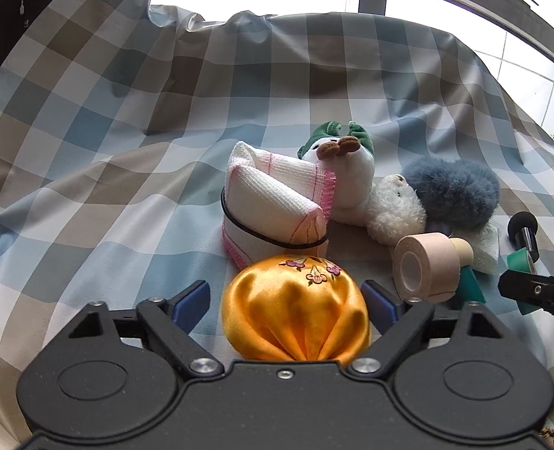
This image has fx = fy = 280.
**Question:** the depth at pixel [179, 307]?
**Answer:** Approx. 10.7 centimetres.

**Question:** the depth at pixel [340, 241]?
**Answer:** Approx. 21.0 centimetres.

**Question:** the depth at pixel [422, 121]?
**Answer:** Approx. 34.8 centimetres.

**Question:** the depth at pixel [408, 12]?
**Answer:** Approx. 50.1 centimetres.

**Question:** the depth at pixel [220, 91]?
**Answer:** Approx. 39.4 centimetres.

**Question:** the depth at pixel [485, 162]?
**Answer:** Approx. 34.1 centimetres.

**Question:** Distance between pixel [422, 121] and pixel [340, 241] please
**Answer:** Approx. 27.3 centimetres.

**Question:** From where this photo was taken, how far away is pixel [252, 224]?
**Answer:** Approx. 16.0 centimetres.

